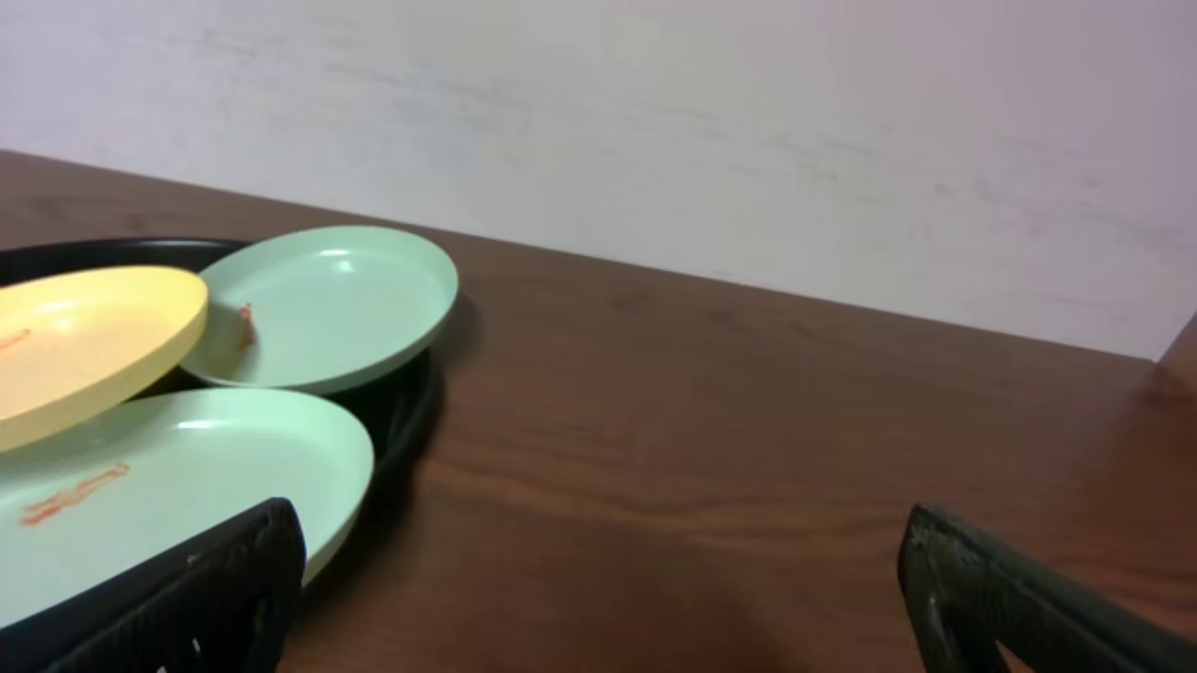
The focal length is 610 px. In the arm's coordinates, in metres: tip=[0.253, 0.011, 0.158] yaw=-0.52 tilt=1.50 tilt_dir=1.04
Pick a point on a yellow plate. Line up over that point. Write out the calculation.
Yellow plate: pixel (77, 346)
Spot straight below the gripper: below the picture
Offset right in the picture ~ -0.290 m
Offset up in the picture ~ 0.234 m
Picture right, in the arm's axes = (cos(yaw), sin(yaw)) = (cos(-0.52), sin(-0.52)) = (0.868, -0.497)
Picture up, in the arm's axes = (-sin(yaw), cos(yaw)) = (0.497, 0.868)
Move = offset right * picture right + offset up * picture up = -0.290 * (0.868, -0.497) + 0.234 * (0.497, 0.868) = (-0.135, 0.347) m
Target = tip + move = (0.253, 0.011) + (-0.135, 0.347) = (0.118, 0.358) m
Distance to move = sqrt((-0.135)**2 + 0.347**2) = 0.372 m
Lined up before moving (within 0.02 m)? 0.372 >= 0.02, so no
